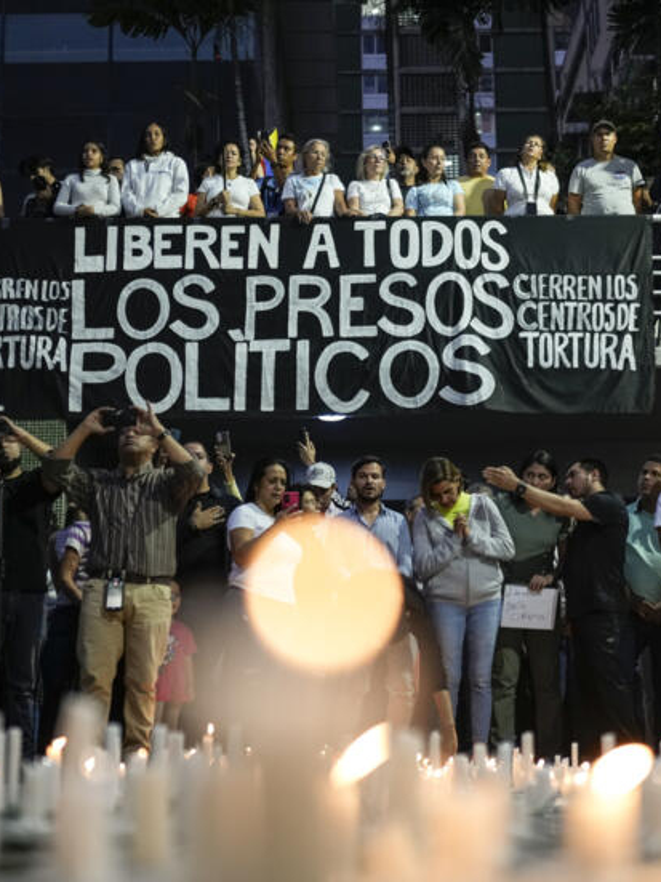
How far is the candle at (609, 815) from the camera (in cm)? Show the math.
Endpoints: (618, 745), (598, 871)
True span ≈ 12.2 cm
Span in pixels = √((618 - 598)² + (871 - 745)²) = 128 px
Focal length ≈ 1460 px
Distance from the camera = focal length · true span / span in pixels = 1460 · 12.2 / 128 = 139.2 cm
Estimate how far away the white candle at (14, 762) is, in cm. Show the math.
Endpoints: (15, 726), (11, 807)
True span ≈ 19.6 cm
Span in pixels = √((15 - 11)² + (807 - 726)²) = 81 px
Distance from the camera = focal length · true span / span in pixels = 1460 · 19.6 / 81 = 353.3 cm
